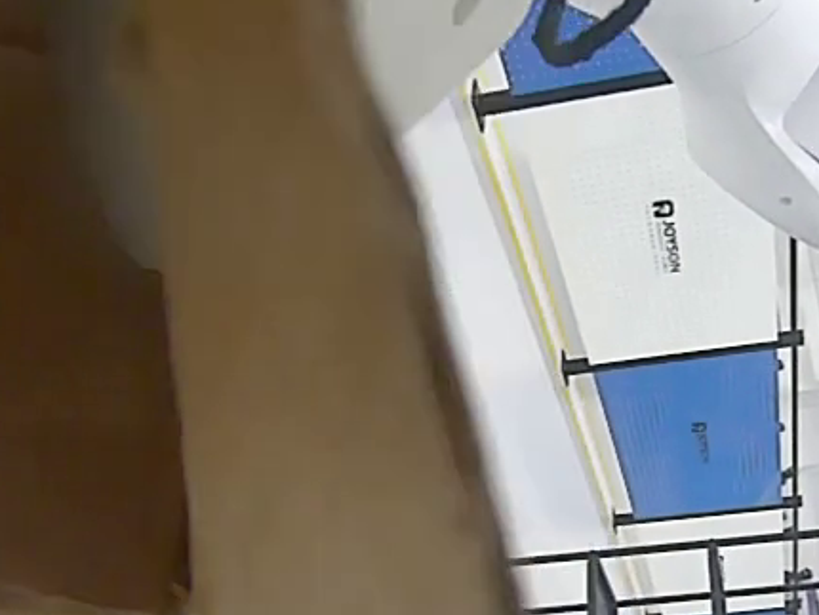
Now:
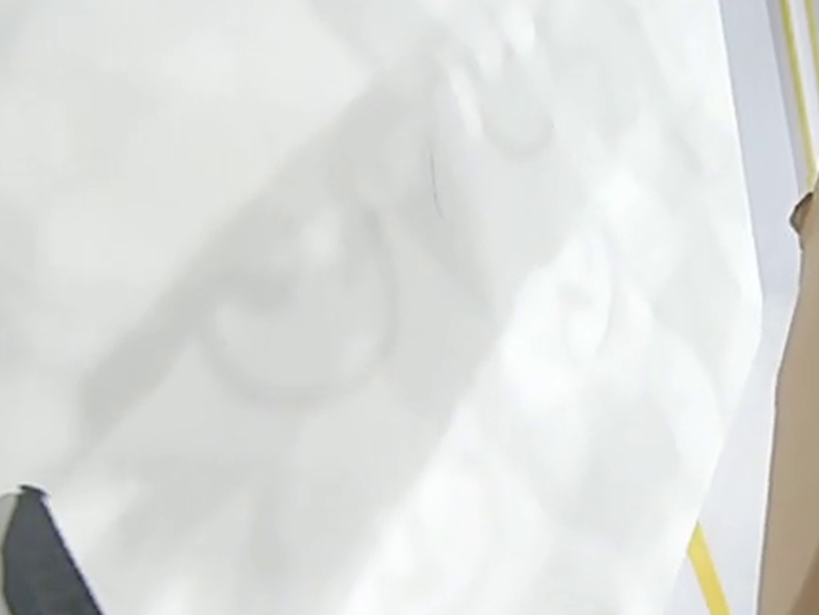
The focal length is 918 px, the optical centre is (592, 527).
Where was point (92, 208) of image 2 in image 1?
out of view
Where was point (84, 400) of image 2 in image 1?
out of view
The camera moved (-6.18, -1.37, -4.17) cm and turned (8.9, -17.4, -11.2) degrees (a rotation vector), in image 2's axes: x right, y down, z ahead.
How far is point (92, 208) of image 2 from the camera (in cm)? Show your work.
Same point in image 1: out of view, so can't triangulate
Depth: about 19.0 cm
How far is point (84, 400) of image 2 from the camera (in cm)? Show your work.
Same point in image 1: out of view, so can't triangulate
Depth: about 19.1 cm
